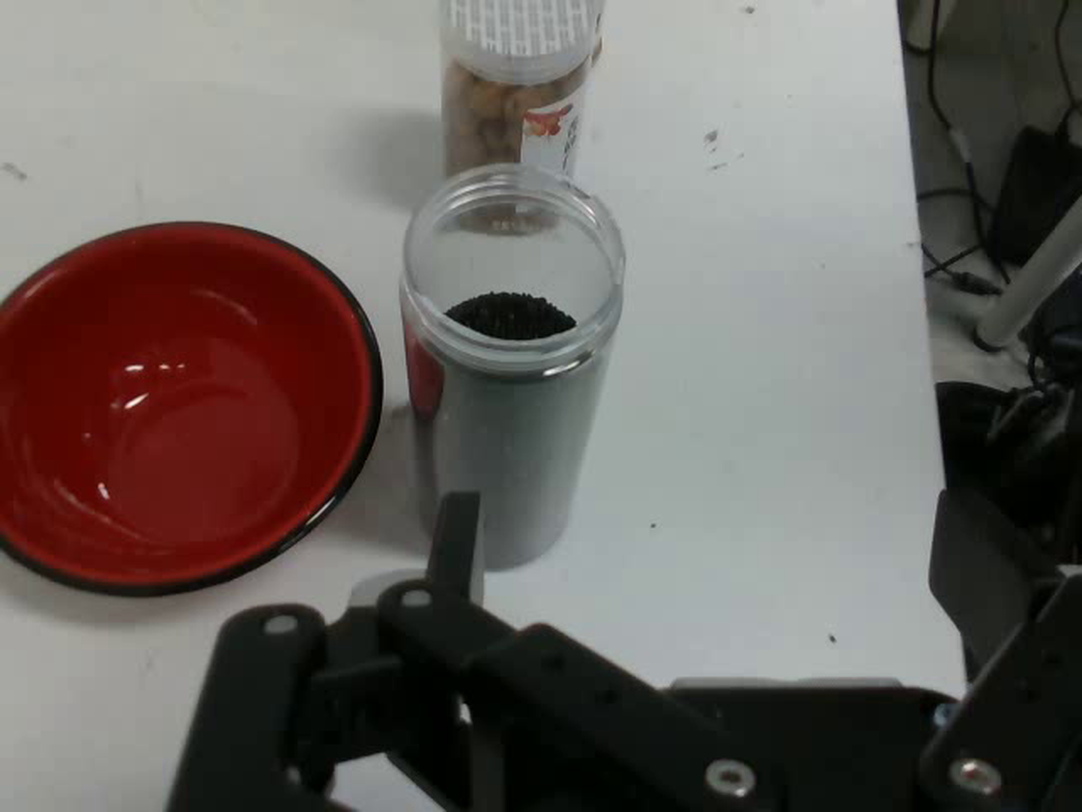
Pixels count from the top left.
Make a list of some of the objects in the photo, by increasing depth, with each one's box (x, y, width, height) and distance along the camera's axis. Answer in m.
clear plastic jar: [401, 164, 223, 404], 0.302 m
clear plastic jar: [440, 0, 157, 176], 0.406 m
red bowl: [0, 223, 382, 372], 0.440 m
black power adapter: [987, 127, 95, 139], 1.231 m

